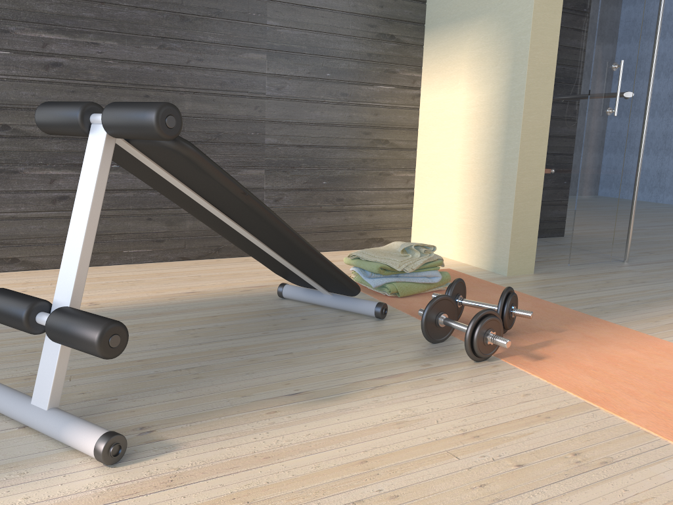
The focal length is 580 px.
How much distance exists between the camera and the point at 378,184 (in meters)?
3.65

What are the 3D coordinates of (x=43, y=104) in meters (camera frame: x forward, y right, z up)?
(1.43, -0.72, 0.36)

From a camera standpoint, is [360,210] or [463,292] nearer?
[463,292]

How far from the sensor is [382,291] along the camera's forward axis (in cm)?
262

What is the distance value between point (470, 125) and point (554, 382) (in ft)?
6.25

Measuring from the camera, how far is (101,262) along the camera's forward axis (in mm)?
2956

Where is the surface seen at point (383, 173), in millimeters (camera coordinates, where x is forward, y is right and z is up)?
(3652, 294, 492)

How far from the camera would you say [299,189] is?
3.40 m

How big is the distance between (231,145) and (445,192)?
129 cm

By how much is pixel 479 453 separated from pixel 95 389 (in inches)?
39.5

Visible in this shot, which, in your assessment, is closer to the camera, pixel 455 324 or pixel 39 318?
pixel 39 318

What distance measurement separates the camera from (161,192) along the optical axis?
1.73 meters

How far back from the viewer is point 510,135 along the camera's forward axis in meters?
3.02

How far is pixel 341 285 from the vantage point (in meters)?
2.15

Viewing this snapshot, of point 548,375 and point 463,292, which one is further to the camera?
point 463,292

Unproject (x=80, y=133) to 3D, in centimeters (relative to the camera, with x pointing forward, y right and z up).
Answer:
(138, -61, 28)

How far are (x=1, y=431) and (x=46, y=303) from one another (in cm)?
31

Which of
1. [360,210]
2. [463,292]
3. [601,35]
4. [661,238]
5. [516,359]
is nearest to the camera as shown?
[516,359]

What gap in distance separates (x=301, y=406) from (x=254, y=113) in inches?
81.4

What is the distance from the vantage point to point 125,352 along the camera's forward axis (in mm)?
1829

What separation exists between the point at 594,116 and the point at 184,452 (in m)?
2.88

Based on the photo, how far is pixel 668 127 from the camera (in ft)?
25.0

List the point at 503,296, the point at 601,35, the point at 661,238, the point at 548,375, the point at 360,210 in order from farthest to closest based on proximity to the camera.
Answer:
the point at 661,238, the point at 360,210, the point at 601,35, the point at 503,296, the point at 548,375
